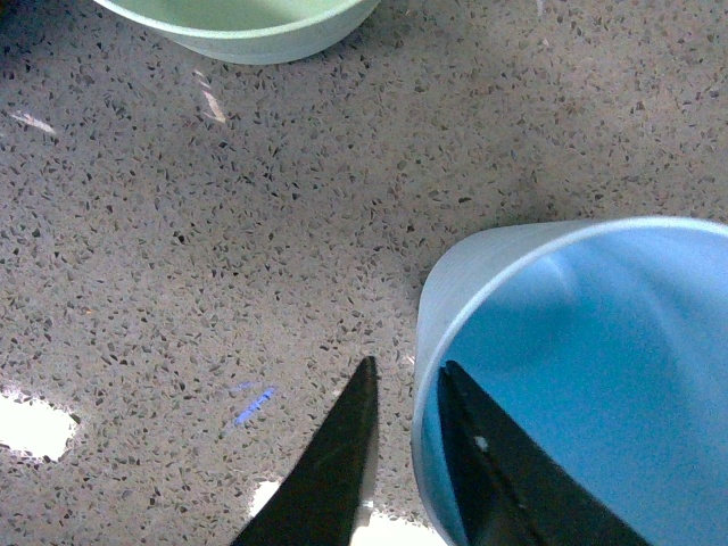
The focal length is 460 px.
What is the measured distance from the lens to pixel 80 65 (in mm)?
152

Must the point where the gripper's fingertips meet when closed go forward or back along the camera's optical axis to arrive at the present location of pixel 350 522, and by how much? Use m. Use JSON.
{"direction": "back", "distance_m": 0.043}

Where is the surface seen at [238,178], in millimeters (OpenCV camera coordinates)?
(-43, -35, 156)

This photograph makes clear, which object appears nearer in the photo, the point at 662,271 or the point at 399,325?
the point at 662,271

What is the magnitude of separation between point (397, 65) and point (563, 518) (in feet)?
0.482

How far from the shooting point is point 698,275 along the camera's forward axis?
3.75 inches

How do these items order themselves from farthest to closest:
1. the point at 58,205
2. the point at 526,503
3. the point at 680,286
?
the point at 58,205, the point at 680,286, the point at 526,503

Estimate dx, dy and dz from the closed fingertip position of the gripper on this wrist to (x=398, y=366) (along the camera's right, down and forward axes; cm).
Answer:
(0.4, 1.0, 6.1)

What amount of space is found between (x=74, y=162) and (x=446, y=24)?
13.7cm

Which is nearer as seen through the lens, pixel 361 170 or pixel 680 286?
pixel 680 286

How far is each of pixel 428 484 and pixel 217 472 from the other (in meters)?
0.106

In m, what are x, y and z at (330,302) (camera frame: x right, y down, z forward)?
(-0.012, 0.008, 0.160)

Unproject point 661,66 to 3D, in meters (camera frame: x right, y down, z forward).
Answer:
(0.110, -0.079, 0.166)

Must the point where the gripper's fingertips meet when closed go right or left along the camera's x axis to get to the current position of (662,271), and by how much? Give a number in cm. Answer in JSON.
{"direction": "right", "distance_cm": 6.2}

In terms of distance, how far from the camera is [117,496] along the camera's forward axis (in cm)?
15.7

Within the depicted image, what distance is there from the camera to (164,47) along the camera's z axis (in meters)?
0.153

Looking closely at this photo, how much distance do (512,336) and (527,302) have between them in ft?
0.042

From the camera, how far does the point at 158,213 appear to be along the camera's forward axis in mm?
155

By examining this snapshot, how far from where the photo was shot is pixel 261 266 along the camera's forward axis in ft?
0.519

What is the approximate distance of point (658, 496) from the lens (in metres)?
0.101

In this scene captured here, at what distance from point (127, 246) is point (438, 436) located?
0.122 m

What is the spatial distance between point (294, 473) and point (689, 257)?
8.8 cm

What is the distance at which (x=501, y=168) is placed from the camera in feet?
0.534

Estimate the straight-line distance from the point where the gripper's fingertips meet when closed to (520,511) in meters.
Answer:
0.045

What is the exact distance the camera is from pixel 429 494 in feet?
0.260

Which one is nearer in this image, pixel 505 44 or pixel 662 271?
pixel 662 271

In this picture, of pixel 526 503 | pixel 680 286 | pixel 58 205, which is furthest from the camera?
pixel 58 205
